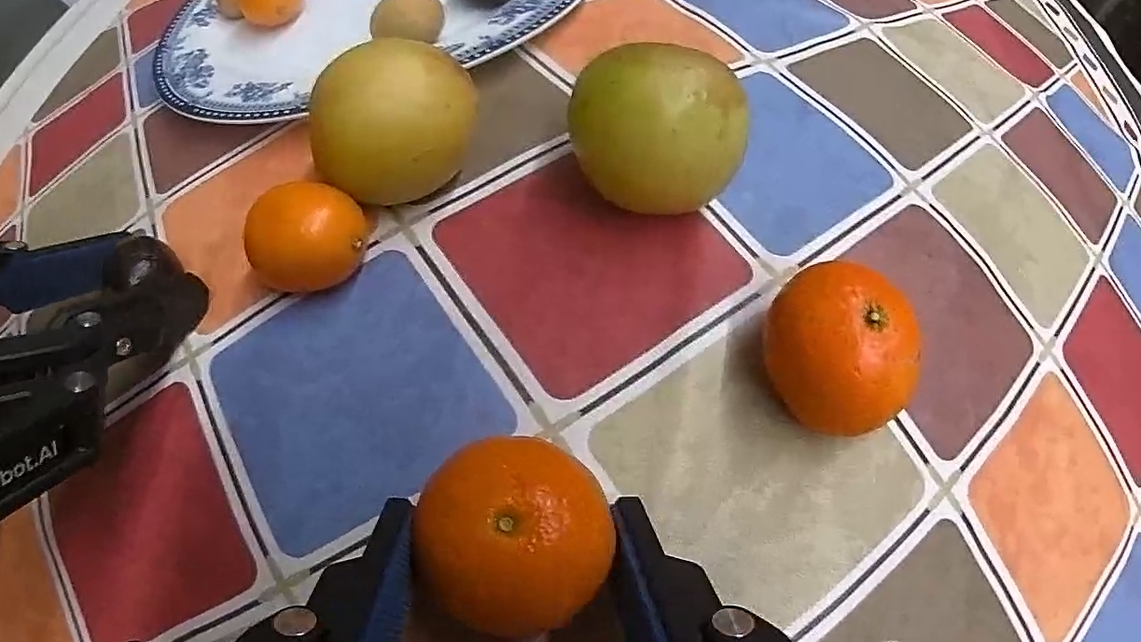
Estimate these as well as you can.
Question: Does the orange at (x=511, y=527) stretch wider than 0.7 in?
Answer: yes

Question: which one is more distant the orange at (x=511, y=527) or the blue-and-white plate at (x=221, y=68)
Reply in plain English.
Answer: Out of the orange at (x=511, y=527) and the blue-and-white plate at (x=221, y=68), the one further from the camera is the blue-and-white plate.

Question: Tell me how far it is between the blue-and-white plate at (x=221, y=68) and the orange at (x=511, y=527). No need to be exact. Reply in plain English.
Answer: The vector from the blue-and-white plate at (x=221, y=68) to the orange at (x=511, y=527) has a length of 0.23 m.

